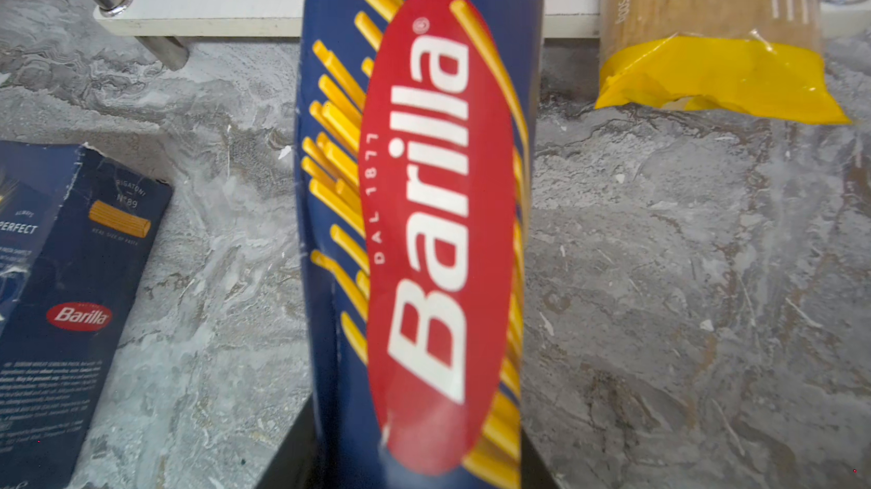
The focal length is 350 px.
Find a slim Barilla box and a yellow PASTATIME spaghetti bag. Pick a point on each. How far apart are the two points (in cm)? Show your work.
Slim Barilla box: at (418, 56), depth: about 8.4 cm
Yellow PASTATIME spaghetti bag: at (709, 6), depth: about 14.8 cm
Offset in the image plane: about 13.5 cm
Depth offset = 14.8 - 8.4 = 6.4 cm
Total distance = sqrt(offset in the image plane^2 + depth offset^2) = sqrt(13.5^2 + 6.4^2) = 14.9 cm
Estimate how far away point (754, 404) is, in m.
0.17
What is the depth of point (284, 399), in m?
0.22
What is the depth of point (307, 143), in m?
0.09
